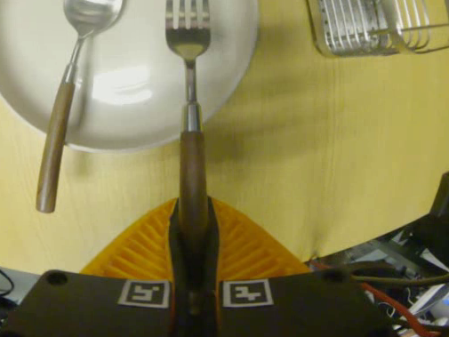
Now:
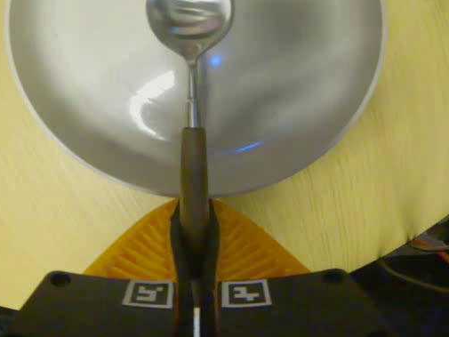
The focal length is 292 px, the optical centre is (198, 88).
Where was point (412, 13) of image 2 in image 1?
[300, 63]
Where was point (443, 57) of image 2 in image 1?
[320, 108]
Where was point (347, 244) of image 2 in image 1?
hidden
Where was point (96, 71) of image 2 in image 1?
[29, 38]
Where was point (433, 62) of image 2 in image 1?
[306, 110]
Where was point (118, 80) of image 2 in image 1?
[40, 48]
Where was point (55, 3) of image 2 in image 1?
out of view
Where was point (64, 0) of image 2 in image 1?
out of view
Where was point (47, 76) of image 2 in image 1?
out of view
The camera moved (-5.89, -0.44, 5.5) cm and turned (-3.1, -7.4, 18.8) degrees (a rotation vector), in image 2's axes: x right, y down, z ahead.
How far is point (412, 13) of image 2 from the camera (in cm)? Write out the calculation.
In image 1: (300, 63)
Lens distortion: too large to triangulate
Depth ≈ 17.0 cm
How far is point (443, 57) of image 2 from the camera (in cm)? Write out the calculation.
In image 1: (320, 108)
Lens distortion: too large to triangulate
Depth ≈ 17.1 cm
